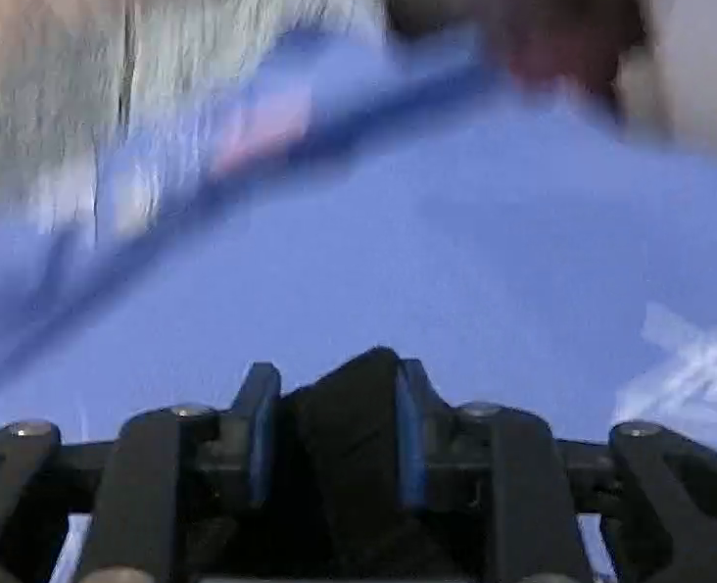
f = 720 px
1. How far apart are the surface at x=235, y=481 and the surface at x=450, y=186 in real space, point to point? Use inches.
13.4
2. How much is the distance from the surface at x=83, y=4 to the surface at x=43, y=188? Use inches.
35.6
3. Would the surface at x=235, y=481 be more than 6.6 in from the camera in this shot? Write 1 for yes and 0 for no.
0
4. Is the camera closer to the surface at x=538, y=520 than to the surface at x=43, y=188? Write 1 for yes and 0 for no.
1
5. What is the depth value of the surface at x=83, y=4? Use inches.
51.7
